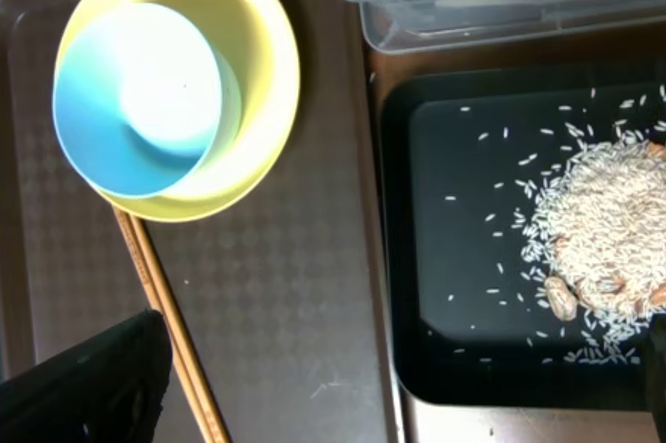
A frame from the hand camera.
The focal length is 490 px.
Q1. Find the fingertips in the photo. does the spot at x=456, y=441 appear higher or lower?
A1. Lower

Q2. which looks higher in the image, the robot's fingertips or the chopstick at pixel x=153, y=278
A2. The chopstick at pixel x=153, y=278

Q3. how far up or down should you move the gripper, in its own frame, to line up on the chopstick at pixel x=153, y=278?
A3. 141 millimeters down

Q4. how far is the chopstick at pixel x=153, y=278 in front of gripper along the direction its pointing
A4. 214 millimeters

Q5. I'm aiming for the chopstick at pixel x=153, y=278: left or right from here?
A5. Left

